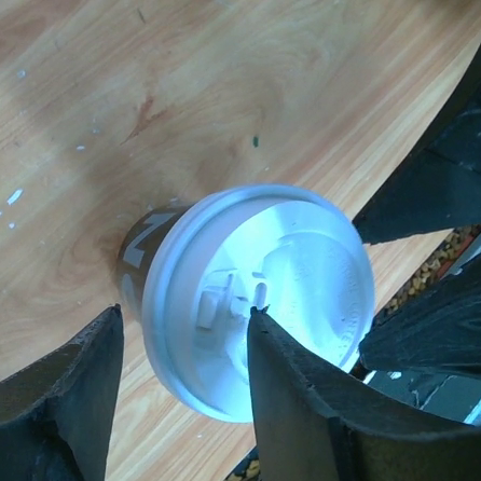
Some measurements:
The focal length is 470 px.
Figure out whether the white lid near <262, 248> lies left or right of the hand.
Hmm, right.
